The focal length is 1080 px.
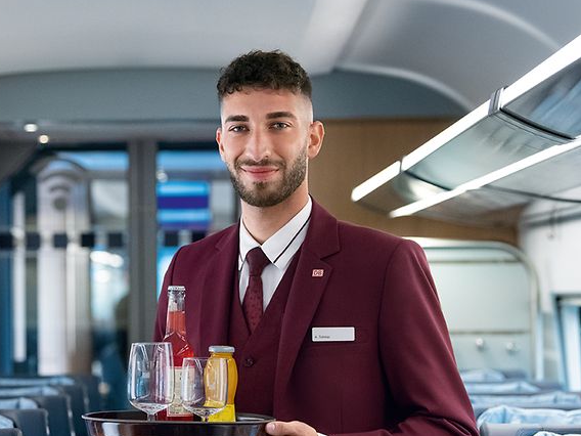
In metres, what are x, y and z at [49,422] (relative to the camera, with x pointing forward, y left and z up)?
(5.15, 1.17, -0.99)

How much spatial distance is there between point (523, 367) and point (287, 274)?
6.63 meters

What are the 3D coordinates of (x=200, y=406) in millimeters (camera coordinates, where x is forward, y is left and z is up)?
(1990, 167, -352)

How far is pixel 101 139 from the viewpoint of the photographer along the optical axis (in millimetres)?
9623

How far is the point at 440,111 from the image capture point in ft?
28.8

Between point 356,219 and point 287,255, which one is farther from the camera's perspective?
point 356,219

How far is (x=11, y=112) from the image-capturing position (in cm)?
860

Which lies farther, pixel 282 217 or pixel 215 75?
pixel 215 75

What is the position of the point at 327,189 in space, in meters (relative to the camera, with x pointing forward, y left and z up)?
(8.72, -0.30, 0.23)

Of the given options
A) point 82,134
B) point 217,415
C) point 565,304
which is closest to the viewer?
point 217,415

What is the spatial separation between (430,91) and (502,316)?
1.90 m

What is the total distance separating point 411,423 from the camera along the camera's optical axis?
200 centimetres

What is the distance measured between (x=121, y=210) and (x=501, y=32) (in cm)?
435

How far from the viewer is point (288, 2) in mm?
6641

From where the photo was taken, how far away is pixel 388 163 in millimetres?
8757

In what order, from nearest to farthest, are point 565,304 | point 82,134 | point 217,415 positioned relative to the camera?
point 217,415 < point 565,304 < point 82,134

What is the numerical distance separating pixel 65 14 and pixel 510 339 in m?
4.19

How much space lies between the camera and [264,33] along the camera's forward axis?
7.41 metres

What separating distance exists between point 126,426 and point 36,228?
7942mm

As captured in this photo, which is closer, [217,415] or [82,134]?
[217,415]

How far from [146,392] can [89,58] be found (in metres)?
6.43

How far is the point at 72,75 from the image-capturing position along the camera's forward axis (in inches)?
341

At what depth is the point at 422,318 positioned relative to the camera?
6.79 feet
